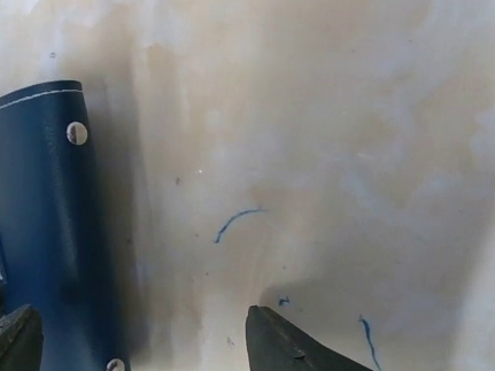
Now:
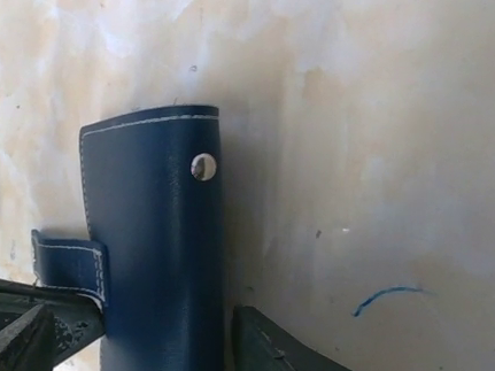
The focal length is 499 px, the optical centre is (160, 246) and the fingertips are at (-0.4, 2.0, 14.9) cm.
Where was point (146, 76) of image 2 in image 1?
[9, 67]
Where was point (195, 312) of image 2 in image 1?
[89, 270]
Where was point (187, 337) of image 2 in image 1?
[86, 293]
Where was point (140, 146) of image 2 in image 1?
[16, 124]
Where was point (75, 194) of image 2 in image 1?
out of view
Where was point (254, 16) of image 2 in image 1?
[98, 5]
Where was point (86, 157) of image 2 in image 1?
out of view
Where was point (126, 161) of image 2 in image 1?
[3, 141]
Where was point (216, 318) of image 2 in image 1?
[105, 271]
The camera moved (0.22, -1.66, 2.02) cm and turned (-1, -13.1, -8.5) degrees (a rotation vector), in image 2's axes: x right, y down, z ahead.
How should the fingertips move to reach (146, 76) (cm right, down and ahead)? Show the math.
Same point in image 1: (9, 67)
Lens distortion: small
Without the rotation = (9, 67) rotated by (1, 13.1, 8.5) degrees = (154, 52)
Shift in y = 52 - 76 = -24 px
Pixels from centre = 52 - 246 = -194 px
Depth = (focal length * move down - pixels from centre * move ahead) / shift = (499 * (-1.66) - (-194) * 2.02) / (-24) = (-828.34 - (-391.88)) / (-24) = -436.46 / (-24) = 18.2 cm
Right of the camera = (x - centre x) * depth / focal length = (146 - 160) * 18.2 / 499 = -0.5 cm
Down from the camera = (y - centre y) * depth / focal length = (76 - 246) * 18.2 / 499 = -6.2 cm
From the fingertips = (right, down, depth) - fingertips = (-0.5, -6.2, 18.2) - (-0.4, 2.0, 14.9) = (-0.1, -8.2, 3.3) cm
Would closing now pinch that exact spot? no
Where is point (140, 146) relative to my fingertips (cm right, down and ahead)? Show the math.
Same point in image 1: (16, 124)
Lens distortion: small
Without the rotation = (16, 124) rotated by (1, 13.1, 8.5) degrees = (152, 108)
Shift in y = 108 - 146 = -38 px
Pixels from centre = 108 - 246 = -138 px
Depth = (focal length * move down - pixels from centre * move ahead) / shift = (499 * (-1.66) - (-138) * 2.02) / (-38) = (-828.34 - (-278.76)) / (-38) = -549.58 / (-38) = 14.5 cm
Right of the camera = (x - centre x) * depth / focal length = (140 - 160) * 14.5 / 499 = -0.6 cm
Down from the camera = (y - centre y) * depth / focal length = (146 - 246) * 14.5 / 499 = -2.9 cm
From the fingertips = (right, down, depth) - fingertips = (-0.6, -2.9, 14.5) - (-0.4, 2.0, 14.9) = (-0.2, -4.9, -0.4) cm
Would closing now pinch that exact spot? no
